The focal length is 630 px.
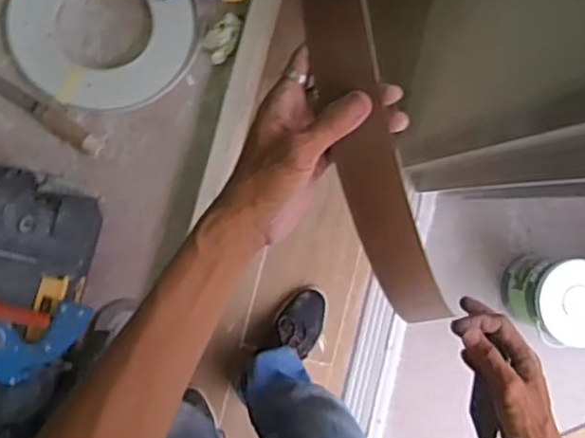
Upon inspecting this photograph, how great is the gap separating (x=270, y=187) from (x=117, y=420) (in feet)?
0.540

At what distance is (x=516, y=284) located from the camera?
1.387 m

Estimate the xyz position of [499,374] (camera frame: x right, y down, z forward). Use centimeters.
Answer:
(18.4, 13.5, 56.4)

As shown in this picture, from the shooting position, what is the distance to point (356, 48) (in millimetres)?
415

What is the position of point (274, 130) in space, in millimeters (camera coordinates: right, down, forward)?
(-11, -61, 416)

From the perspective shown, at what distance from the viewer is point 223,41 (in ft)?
3.236

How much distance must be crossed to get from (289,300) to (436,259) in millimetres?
372

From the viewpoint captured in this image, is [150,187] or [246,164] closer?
[246,164]

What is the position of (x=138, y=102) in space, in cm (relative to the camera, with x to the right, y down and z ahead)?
(-24.1, -18.9, 99.4)

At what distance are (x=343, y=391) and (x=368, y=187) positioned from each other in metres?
1.044

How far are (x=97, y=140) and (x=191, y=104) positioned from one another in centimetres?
15.3

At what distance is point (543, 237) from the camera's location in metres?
1.456

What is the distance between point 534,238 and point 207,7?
37.08 inches

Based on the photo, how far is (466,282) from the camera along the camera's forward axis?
1.505m

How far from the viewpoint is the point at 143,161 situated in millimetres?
1005

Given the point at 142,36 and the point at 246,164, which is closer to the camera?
the point at 246,164

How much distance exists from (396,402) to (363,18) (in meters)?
1.297

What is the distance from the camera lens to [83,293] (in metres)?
0.977

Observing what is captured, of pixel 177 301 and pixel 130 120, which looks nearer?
pixel 177 301

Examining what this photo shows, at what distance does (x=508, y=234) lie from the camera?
1478 millimetres

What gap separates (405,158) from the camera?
136.3 centimetres
